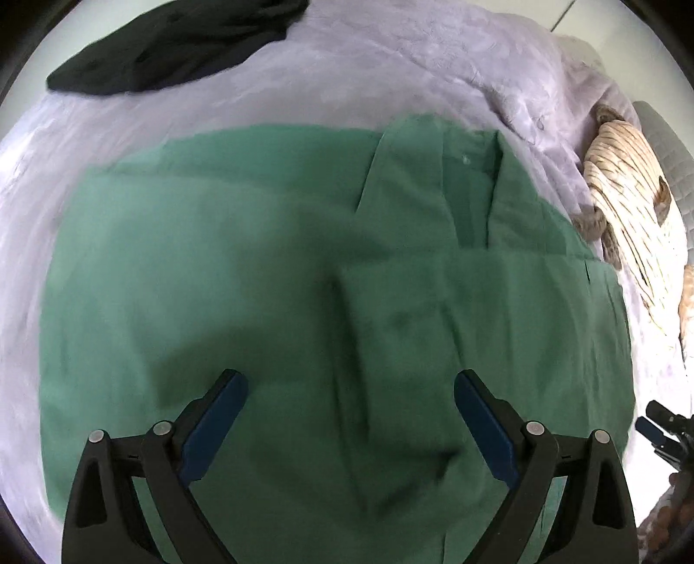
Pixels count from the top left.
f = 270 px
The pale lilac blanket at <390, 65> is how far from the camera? Roughly 26.2 centimetres.
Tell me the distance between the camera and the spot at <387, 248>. Roughly 13.7 centimetres.
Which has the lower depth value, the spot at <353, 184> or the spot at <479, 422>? The spot at <479, 422>.
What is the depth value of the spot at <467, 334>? Roughly 13.4 centimetres.
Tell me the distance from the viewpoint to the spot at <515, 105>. Roughly 27.8 centimetres.
